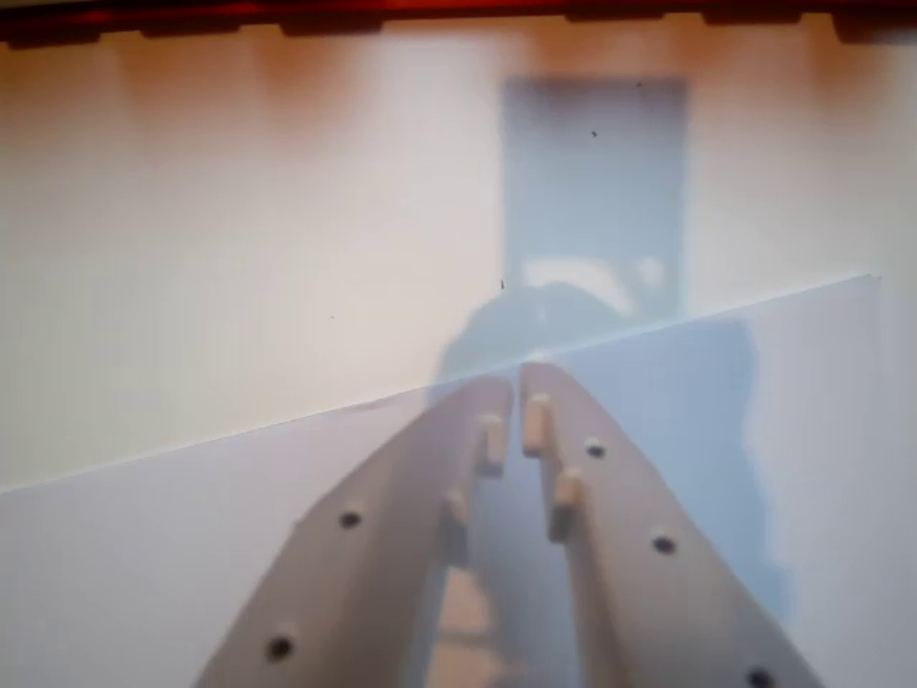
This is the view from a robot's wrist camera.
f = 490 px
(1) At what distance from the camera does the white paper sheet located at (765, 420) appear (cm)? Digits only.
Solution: 12.0
